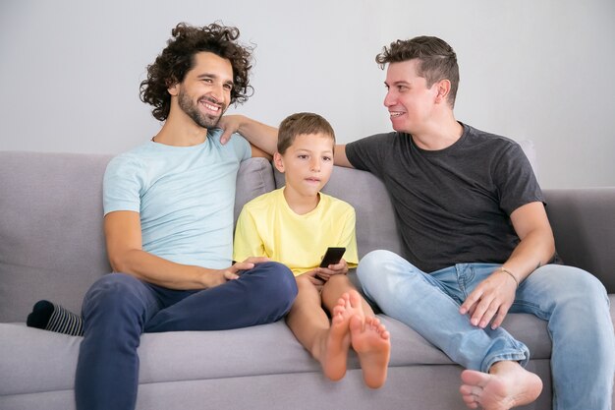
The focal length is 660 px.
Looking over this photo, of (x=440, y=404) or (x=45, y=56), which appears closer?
(x=440, y=404)

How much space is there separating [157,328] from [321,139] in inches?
30.4

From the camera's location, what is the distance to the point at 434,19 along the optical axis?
2947 mm

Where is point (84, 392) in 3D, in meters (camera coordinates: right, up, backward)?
(-0.46, -0.39, -1.35)

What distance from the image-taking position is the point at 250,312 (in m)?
1.60

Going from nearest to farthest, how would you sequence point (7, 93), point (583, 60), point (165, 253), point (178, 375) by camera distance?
point (178, 375) → point (165, 253) → point (7, 93) → point (583, 60)

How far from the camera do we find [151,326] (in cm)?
162

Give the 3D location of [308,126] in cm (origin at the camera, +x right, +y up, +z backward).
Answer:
(0, 24, -204)

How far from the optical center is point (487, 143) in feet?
6.70

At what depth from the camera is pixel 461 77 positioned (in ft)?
9.73

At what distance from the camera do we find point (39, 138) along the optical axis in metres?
2.60

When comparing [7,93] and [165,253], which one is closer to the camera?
[165,253]

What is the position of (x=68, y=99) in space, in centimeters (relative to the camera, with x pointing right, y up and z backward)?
(-95, 42, -261)

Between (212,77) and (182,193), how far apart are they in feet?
1.33

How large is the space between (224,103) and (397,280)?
824mm

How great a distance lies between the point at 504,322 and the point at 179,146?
1.12m

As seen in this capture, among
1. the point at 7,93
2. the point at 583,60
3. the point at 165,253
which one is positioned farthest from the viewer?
the point at 583,60

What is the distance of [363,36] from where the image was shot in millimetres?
2867

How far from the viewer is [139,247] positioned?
1810 millimetres

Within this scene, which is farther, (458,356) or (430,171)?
(430,171)

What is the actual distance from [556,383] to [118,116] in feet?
6.22

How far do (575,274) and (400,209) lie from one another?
63 centimetres

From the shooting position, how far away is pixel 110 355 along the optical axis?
4.52 feet
